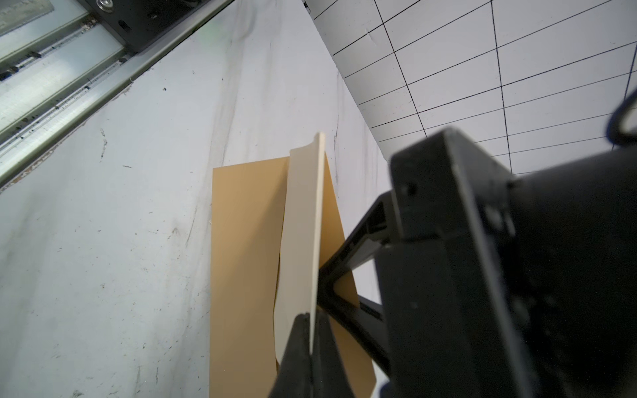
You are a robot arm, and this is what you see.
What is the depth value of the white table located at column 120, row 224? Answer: approx. 19.5 centimetres
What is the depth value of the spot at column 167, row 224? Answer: approx. 22.2 centimetres
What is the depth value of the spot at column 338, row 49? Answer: approx. 51.7 centimetres
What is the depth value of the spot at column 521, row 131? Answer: approx. 55.5 centimetres
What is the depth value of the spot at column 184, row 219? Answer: approx. 23.4 centimetres
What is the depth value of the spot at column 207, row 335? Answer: approx. 24.2 centimetres
